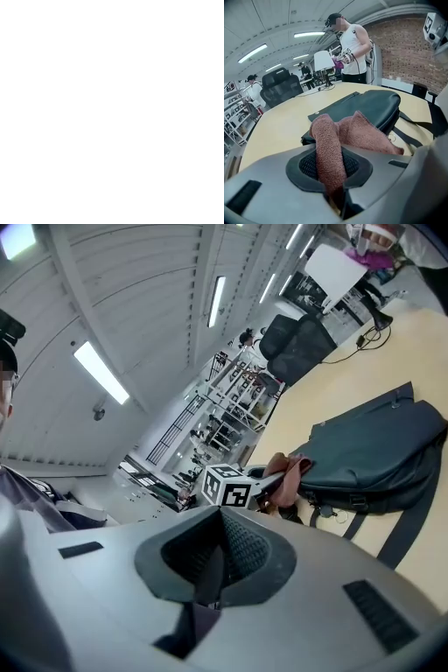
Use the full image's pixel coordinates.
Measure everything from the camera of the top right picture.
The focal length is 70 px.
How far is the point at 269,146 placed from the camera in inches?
7.11

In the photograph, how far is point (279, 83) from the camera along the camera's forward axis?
1.941ft

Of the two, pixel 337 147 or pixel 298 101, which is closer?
pixel 337 147

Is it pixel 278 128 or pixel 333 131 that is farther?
pixel 278 128

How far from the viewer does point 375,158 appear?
5.6cm

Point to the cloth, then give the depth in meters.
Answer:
(333, 144), 0.081 meters

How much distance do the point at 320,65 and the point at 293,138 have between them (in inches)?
25.32

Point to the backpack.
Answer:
[375,103]

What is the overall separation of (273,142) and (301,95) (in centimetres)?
54.2

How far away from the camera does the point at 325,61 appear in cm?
53.9

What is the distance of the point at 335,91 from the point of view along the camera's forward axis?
51.7 cm

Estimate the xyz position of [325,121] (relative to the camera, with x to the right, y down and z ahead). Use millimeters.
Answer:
(-17, 15, 102)

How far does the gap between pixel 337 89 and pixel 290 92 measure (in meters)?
0.604

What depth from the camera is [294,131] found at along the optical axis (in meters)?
0.236

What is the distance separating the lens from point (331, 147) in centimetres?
7.8

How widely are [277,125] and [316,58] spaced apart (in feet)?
2.150

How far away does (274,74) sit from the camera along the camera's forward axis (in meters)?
0.520

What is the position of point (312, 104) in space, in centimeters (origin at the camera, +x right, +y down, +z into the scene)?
(-15.7, -5.4, 41.7)
